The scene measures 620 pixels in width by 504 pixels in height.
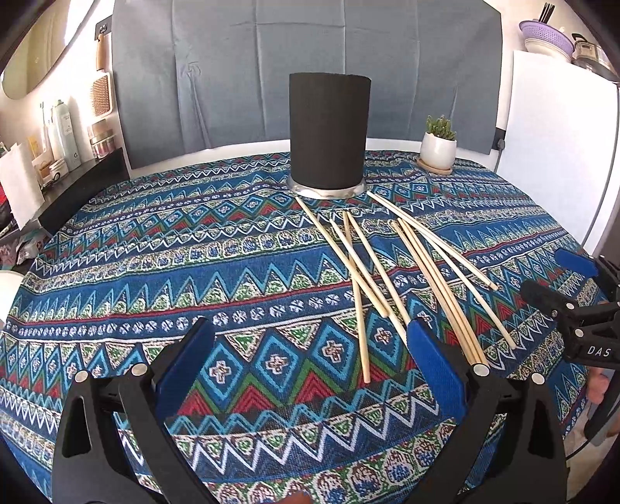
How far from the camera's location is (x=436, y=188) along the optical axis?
331mm

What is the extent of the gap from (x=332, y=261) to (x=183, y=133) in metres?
0.522

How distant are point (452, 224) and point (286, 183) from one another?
0.790 ft

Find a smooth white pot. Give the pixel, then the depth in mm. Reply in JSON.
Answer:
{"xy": [438, 149], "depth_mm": 393}

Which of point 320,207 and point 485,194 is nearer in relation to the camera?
point 320,207

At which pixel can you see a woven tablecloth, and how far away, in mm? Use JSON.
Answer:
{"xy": [155, 271], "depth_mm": 198}

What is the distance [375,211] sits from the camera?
0.283 m

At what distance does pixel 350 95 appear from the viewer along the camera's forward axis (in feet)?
0.755

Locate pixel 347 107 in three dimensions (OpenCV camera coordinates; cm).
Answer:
(4.5, -17.0, 24.0)

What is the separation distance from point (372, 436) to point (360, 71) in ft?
2.151

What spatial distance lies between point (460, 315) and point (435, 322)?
0.084 ft

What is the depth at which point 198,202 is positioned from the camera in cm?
30.5

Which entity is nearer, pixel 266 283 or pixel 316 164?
pixel 266 283

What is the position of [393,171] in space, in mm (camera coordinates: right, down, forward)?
(155, -148, 401)

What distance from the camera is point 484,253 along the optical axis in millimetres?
222

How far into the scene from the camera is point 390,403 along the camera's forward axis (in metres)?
0.115

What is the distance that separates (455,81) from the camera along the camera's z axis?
473 mm

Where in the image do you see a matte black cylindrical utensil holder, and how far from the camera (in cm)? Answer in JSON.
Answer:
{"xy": [328, 132], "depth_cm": 25.8}

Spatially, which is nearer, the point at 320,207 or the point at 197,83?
the point at 320,207

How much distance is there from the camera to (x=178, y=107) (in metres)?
0.433
